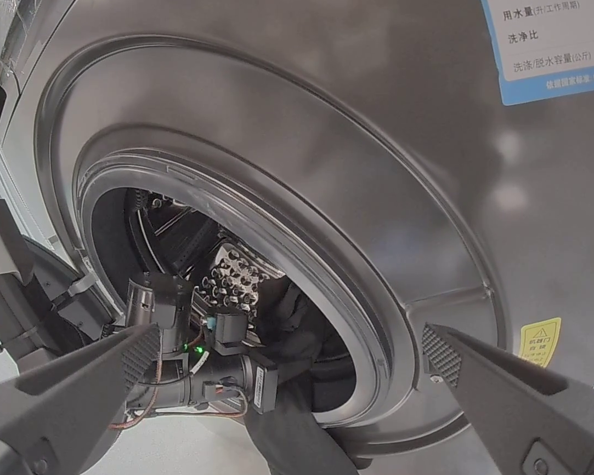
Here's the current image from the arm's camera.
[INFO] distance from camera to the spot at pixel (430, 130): 80mm
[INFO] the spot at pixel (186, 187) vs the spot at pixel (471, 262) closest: The spot at pixel (471, 262)
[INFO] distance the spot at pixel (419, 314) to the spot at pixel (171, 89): 165mm
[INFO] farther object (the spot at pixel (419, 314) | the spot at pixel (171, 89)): The spot at pixel (419, 314)
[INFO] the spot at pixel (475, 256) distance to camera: 102mm
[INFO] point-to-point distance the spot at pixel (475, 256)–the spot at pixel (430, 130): 54mm
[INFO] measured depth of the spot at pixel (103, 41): 103mm
